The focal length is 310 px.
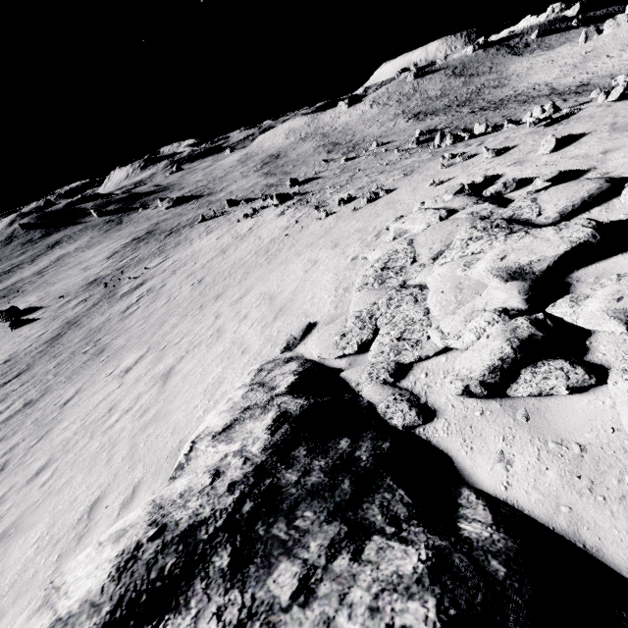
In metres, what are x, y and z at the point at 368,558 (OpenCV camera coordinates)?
(0.40, 1.80, 2.31)

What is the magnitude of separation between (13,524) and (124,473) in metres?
3.48

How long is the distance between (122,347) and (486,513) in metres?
16.1

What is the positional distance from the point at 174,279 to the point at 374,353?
66.1 feet

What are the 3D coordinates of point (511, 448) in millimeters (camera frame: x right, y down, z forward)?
(1930, 1317, 3064)

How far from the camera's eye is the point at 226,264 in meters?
19.0

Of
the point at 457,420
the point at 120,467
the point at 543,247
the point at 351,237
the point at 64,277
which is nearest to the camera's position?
the point at 457,420

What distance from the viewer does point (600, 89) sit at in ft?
34.4

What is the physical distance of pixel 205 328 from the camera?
11.9 meters

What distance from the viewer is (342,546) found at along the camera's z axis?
2.46m

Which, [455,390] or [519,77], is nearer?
[455,390]

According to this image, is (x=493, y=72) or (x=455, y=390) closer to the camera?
(x=455, y=390)

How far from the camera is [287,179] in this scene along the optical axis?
55.1m

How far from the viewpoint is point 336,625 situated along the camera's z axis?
1930 millimetres

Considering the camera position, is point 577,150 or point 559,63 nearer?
point 577,150

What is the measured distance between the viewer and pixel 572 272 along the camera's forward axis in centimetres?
430

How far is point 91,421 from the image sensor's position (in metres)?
10.1

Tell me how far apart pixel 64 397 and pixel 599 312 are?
1668 centimetres

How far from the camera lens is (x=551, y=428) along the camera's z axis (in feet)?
9.84

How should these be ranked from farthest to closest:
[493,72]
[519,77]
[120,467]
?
[493,72], [519,77], [120,467]

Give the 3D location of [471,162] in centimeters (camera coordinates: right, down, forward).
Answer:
(571, -550, 1139)

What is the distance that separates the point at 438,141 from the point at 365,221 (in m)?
25.5

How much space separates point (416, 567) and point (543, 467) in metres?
1.53
